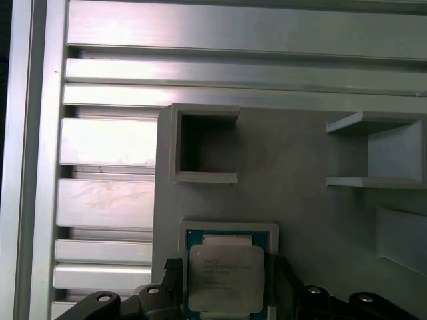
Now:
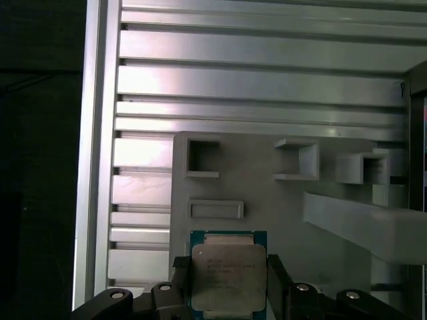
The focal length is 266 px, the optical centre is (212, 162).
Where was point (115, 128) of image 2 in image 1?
[63, 101]
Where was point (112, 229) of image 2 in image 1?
[57, 268]
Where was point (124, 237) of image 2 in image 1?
[76, 281]
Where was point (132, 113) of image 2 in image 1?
[93, 77]
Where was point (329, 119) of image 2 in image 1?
[415, 88]
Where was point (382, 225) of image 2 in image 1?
out of view
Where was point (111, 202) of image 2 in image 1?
[56, 223]
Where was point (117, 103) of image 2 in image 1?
[68, 61]
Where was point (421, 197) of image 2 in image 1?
out of view
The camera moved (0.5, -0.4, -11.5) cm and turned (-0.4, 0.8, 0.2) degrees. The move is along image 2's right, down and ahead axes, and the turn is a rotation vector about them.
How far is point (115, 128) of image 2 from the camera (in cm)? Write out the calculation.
Match in image 1: (63, 101)
Lens distortion: small
Without the rotation = (63, 101) rotated by (0.4, -0.8, -0.2) degrees = (58, 99)
Shift in x = 58 - 115 = -57 px
Pixels from centre = 58 - 212 = -154 px
Depth = (focal length × move right - pixels from centre × move ahead) / shift = (266 × 0.5 - (-154) × (-11.5)) / (-57) = (133 - 1771) / (-57) = -1638 / (-57) = 28.7 cm
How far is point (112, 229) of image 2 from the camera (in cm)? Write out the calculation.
Match in image 1: (57, 268)
Lens distortion: small
Without the rotation = (57, 268) rotated by (0.4, -0.8, -0.2) degrees = (53, 267)
Shift in x = 53 - 112 = -59 px
Pixels from centre = 53 - 212 = -159 px
Depth = (focal length × move right - pixels from centre × move ahead) / shift = (266 × 0.5 - (-159) × (-11.5)) / (-59) = (133 - 1828.5) / (-59) = -1695.5 / (-59) = 28.7 cm
